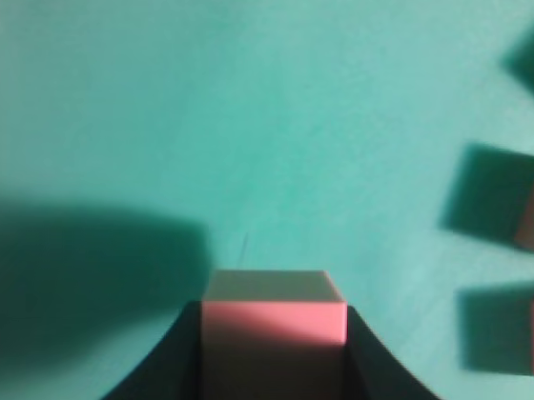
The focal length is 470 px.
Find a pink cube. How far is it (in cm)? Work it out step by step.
Location: (273, 324)
Edges: (202, 354), (341, 358)
Span in the image = sqrt((341 - 202)^2 + (358 - 354)^2) = 139 px
Physical span: about 2.8 cm
Depth = focal length * physical span / span in the image = 470 * 2.8 / 139 = 9.5 cm
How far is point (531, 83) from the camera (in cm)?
15.2
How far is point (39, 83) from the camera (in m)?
0.154
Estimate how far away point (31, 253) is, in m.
0.159
